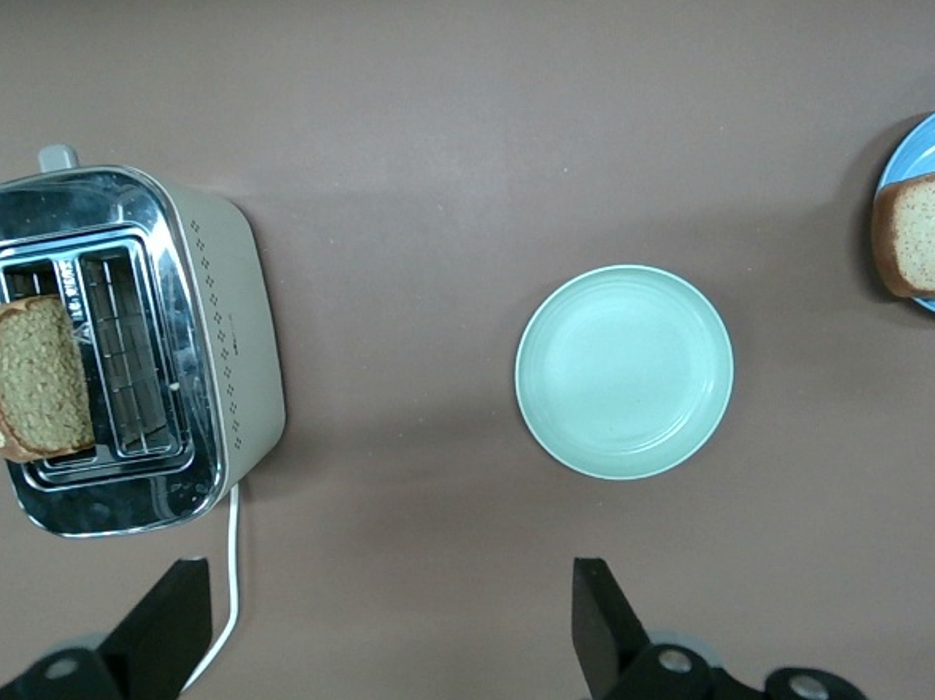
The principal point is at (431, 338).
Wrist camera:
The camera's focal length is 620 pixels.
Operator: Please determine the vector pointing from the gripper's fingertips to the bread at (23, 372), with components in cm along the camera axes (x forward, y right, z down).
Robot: (22.2, -24.9, -4.1)
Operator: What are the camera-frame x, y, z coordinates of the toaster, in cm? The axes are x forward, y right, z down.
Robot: (40.2, -18.5, -5.1)
